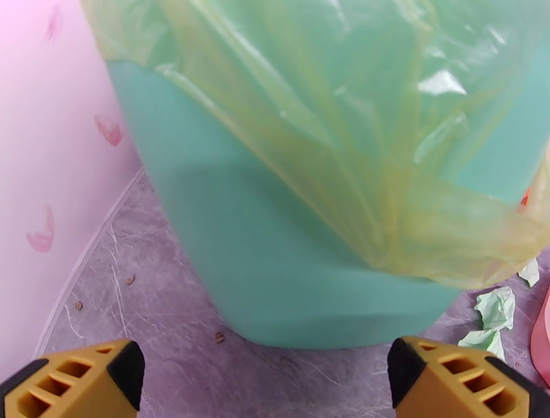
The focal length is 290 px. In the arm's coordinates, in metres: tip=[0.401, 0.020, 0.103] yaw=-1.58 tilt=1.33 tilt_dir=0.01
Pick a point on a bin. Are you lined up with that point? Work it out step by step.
Bin: at (295, 262)
Spot straight below the gripper: (282, 406)
Gap right in the image ≈ 0.009 m
Gap up in the image ≈ 0.029 m
Image right, in the arm's axes = (cos(yaw), sin(yaw)) = (cos(-1.58), sin(-1.58)) = (-0.009, -1.000)
Image up, in the arm's axes = (-sin(yaw), cos(yaw)) = (1.000, -0.009)
Move = gap right × image right + gap up × image up = 0.009 × (-0.009, -1.000) + 0.029 × (1.000, -0.009) = (0.029, -0.009) m
Goal = tip + move = (0.401, 0.020) + (0.029, -0.009) = (0.430, 0.011) m
Distance to move = √(0.029² + (-0.009)²) = 0.030 m
Lined up (within 0.02 m)? 0.030 ≥ 0.02, so no
